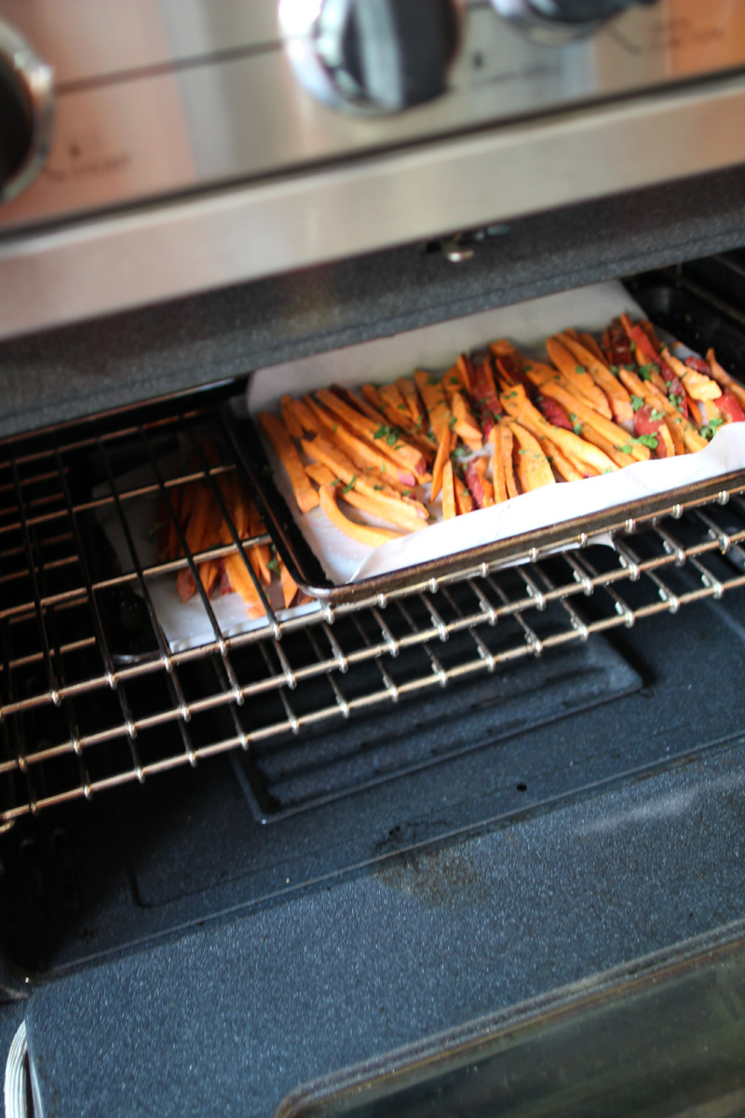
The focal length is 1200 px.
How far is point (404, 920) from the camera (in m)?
0.647
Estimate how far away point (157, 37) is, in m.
0.457
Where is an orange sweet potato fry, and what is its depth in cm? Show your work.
Position in the image: (373, 435)
Edge pixels: (318, 391), (425, 470)
Span in pixels = √((425 - 318)² + (470 - 391)²) = 133 px
Real span ≈ 9.0 cm
Depth = focal length · real span / span in pixels = 1200 · 9.0 / 133 = 81.2 cm
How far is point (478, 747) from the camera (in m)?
0.752
